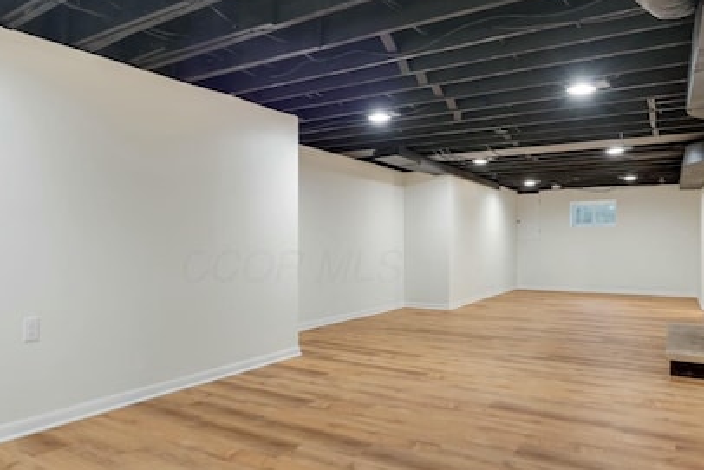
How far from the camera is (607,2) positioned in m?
2.90

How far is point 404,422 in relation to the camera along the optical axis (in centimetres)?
328

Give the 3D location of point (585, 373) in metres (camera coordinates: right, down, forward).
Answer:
(1.94, 1.18, 4.68)

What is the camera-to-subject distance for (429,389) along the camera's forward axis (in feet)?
13.4

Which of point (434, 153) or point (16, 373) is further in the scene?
point (434, 153)

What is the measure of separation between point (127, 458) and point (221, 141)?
2.52 metres

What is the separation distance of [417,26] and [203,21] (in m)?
1.21

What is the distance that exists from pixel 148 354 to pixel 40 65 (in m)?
1.97

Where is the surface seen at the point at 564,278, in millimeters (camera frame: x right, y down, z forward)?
(4669, 1001, 12454)

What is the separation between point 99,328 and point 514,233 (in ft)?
35.8

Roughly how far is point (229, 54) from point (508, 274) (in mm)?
10097

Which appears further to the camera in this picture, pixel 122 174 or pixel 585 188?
pixel 585 188

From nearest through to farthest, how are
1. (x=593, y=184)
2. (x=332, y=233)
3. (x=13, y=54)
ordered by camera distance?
(x=13, y=54) → (x=332, y=233) → (x=593, y=184)

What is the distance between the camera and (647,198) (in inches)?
460

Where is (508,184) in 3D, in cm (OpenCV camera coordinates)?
(314, -100, 1136)

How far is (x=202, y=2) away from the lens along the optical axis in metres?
2.58

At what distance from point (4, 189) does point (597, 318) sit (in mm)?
7813

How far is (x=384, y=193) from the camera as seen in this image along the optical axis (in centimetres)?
848

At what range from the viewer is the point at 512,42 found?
3408mm

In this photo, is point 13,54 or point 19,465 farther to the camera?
point 13,54

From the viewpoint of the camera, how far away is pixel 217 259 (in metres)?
4.17

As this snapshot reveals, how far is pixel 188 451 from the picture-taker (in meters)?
2.67

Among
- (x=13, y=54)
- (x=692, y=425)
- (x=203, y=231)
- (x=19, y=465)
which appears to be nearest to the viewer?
(x=19, y=465)
